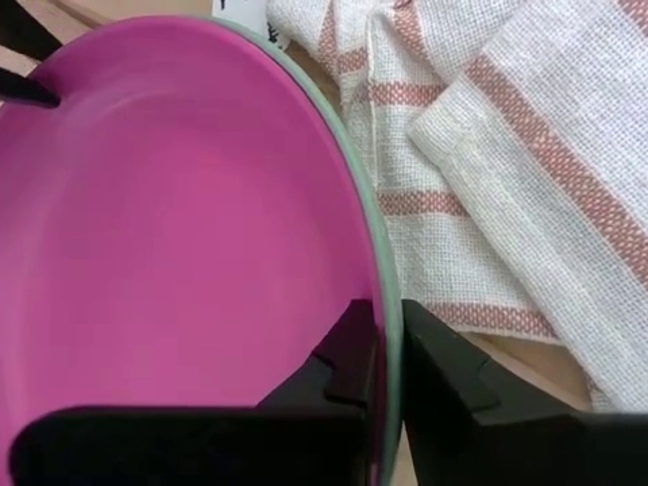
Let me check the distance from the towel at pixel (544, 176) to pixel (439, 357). 7 centimeters
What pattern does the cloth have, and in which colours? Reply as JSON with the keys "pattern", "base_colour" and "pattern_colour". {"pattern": "stripes", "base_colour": "white", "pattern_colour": "reddish"}
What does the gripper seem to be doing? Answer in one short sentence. It seems to be gripping a bowl by its rim, to pick it up or put it down.
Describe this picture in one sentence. Dark gripper fingers are on either side of the rim of a bright pink bowl with a pale green edge, next to a white cloth with reddish stripes.
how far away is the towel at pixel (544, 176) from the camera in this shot 11 centimeters
